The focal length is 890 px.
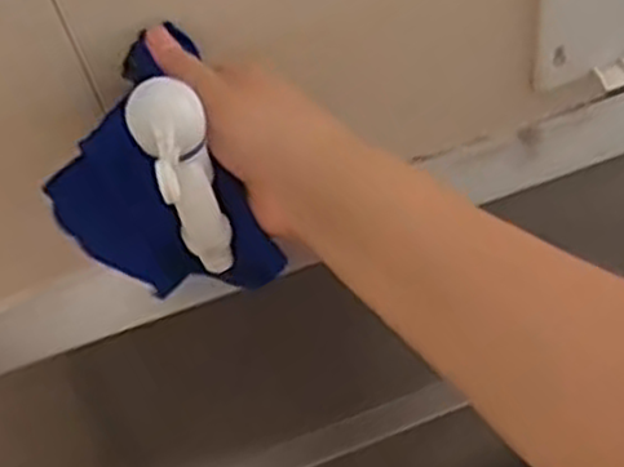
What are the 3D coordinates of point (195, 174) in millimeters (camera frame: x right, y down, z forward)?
(-51, -26, 426)

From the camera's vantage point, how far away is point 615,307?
34.0cm

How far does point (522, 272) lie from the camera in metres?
0.365

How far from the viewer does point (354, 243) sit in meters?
0.410

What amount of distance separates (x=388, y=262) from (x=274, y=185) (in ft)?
0.227

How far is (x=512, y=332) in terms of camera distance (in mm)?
354

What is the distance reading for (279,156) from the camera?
41.9cm

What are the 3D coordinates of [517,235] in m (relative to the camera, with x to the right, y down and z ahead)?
(0.091, 0.001, 0.383)

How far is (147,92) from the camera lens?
404mm

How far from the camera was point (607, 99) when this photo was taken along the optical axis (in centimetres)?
63.1

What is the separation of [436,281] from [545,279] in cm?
4.8

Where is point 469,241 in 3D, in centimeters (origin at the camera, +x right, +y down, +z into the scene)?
(6.9, 0.4, 37.9)

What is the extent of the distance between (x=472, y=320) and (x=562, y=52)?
28.4cm

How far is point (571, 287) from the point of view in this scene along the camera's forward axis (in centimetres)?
35.3

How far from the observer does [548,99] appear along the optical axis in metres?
0.611

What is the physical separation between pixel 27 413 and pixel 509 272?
53.3 centimetres
